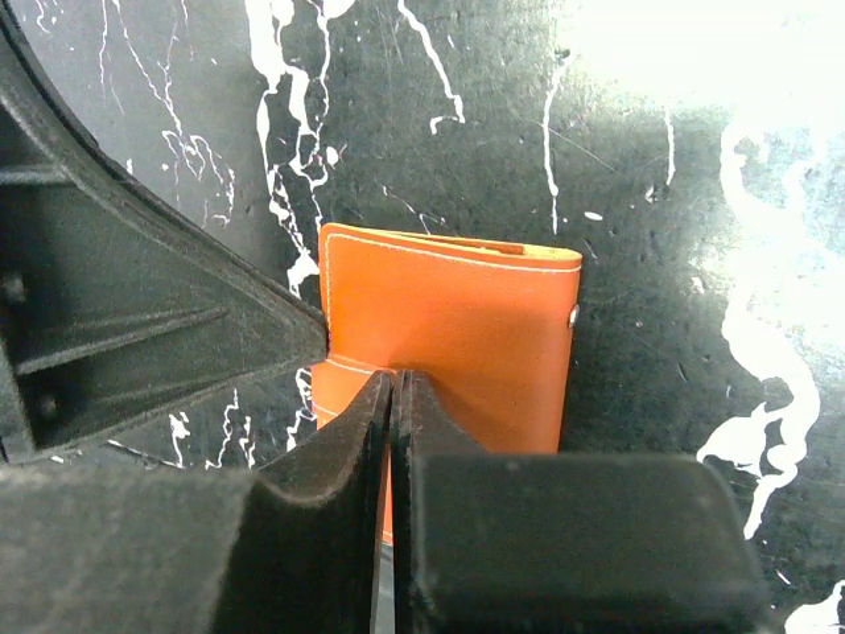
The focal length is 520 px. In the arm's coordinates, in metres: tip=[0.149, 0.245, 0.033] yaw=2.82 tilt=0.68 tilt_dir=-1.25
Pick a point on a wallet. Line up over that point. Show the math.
Wallet: pixel (477, 313)
Going straight down, the gripper lands at: (403, 373)
Error right in the picture ≈ 0.022 m
Error up in the picture ≈ 0.022 m
Picture right, in the arm's axes = (cos(yaw), sin(yaw)) = (cos(2.82), sin(2.82)) = (-0.949, 0.316)
Picture up, in the arm's axes = (-sin(yaw), cos(yaw)) = (-0.316, -0.949)
Move = error right * picture right + error up * picture up = 0.022 * (-0.949, 0.316) + 0.022 * (-0.316, -0.949) = (-0.028, -0.014) m
Target = tip + move = (0.149, 0.245) + (-0.028, -0.014) = (0.121, 0.231) m
Length of the move = sqrt((-0.028)^2 + (-0.014)^2) = 0.031 m
Already lined up (within 0.02 m)? 0.031 >= 0.02, so no
